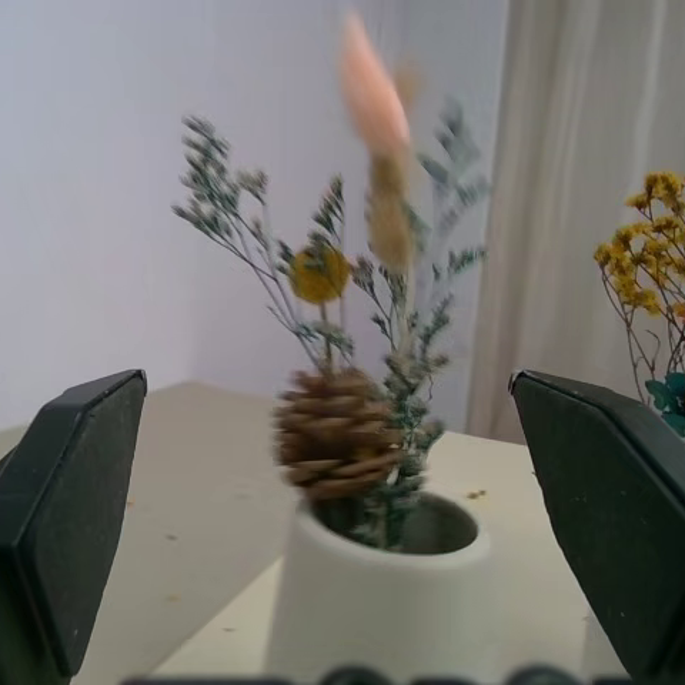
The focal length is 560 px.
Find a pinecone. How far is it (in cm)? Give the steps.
Location: (337, 441)
Endpoints: (278, 438), (393, 429)
Apparent size = sqrt((393 - 278)^2 + (438 - 429)^2) = 115 px
Actual size ≈ 3.4 cm
Depth = focal length * actual size / apparent size = 560 * 3.4 / 115 = 16.6 cm
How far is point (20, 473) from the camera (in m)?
0.07
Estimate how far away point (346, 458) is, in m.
0.16
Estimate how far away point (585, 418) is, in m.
0.08
